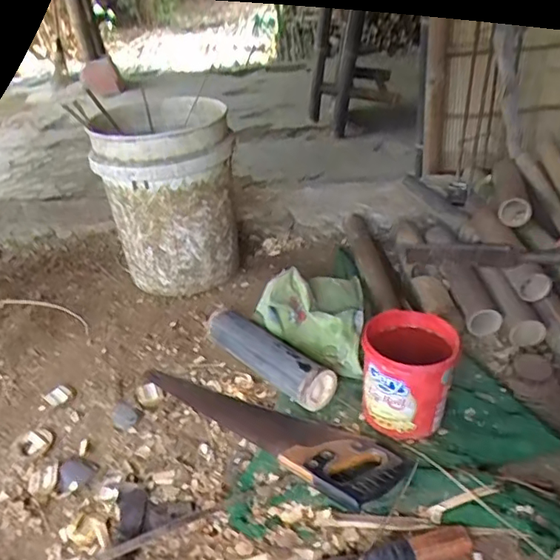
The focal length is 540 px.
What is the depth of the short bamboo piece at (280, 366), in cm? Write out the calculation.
Edges: (207, 321), (332, 398)
True span ≈ 26.9 cm
Span in pixels = √((332 - 207)² + (398 - 321)²) = 147 px
Depth = focal length · true span / span in pixels = 540 · 26.9 / 147 = 98.8 cm
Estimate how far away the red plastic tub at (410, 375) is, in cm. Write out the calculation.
Edges: (412, 311), (412, 440)
True span ≈ 20.6 cm
Span in pixels = 440 - 311 = 129 px
Depth = focal length · true span / span in pixels = 540 · 20.6 / 129 = 86.2 cm
